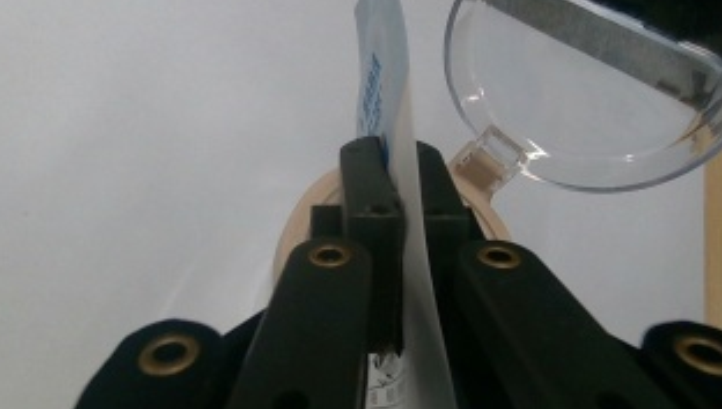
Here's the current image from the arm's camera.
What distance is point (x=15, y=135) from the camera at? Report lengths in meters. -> 0.231
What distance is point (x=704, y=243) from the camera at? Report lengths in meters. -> 0.326
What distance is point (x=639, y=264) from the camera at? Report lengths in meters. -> 0.304
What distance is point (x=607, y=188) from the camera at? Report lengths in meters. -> 0.149
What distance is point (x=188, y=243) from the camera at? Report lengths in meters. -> 0.233
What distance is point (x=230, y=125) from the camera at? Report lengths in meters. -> 0.264
